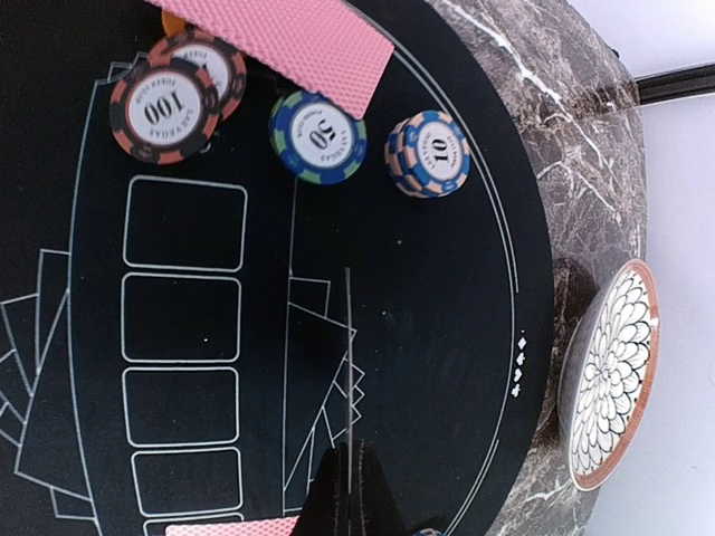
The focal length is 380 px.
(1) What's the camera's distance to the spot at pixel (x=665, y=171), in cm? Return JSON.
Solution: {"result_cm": 40.5}
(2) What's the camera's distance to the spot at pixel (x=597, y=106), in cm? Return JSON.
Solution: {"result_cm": 29.7}
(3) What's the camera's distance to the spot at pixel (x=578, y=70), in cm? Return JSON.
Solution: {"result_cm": 28.0}
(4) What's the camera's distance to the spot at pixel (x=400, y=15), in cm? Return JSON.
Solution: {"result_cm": 17.6}
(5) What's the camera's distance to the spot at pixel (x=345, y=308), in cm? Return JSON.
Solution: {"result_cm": 16.7}
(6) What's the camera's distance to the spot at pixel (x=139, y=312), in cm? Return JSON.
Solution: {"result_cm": 12.5}
